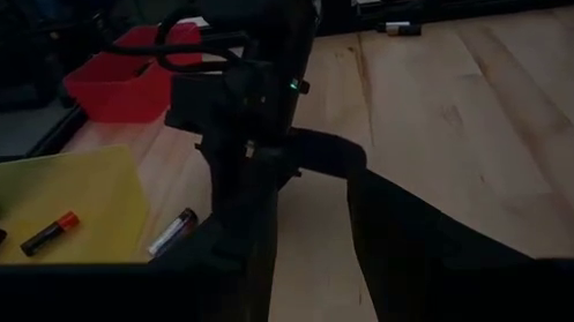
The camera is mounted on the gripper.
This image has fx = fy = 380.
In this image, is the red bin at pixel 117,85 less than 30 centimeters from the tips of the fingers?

no

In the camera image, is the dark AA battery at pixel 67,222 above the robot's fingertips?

no

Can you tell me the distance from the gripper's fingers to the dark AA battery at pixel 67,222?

roughly 32.9 centimeters

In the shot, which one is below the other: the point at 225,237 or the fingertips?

the point at 225,237

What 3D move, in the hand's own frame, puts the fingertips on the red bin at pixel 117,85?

21.3 centimeters to the left, 6.5 centimeters down, 35.1 centimeters forward

